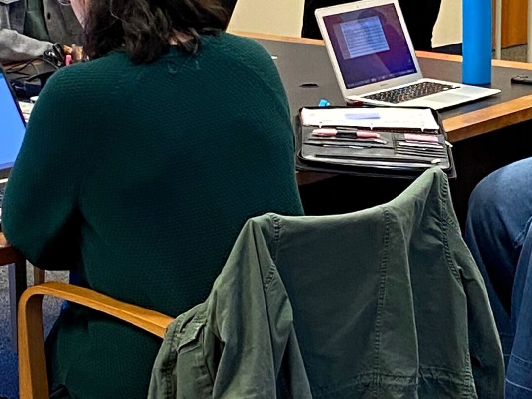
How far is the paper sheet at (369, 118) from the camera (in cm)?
276.0
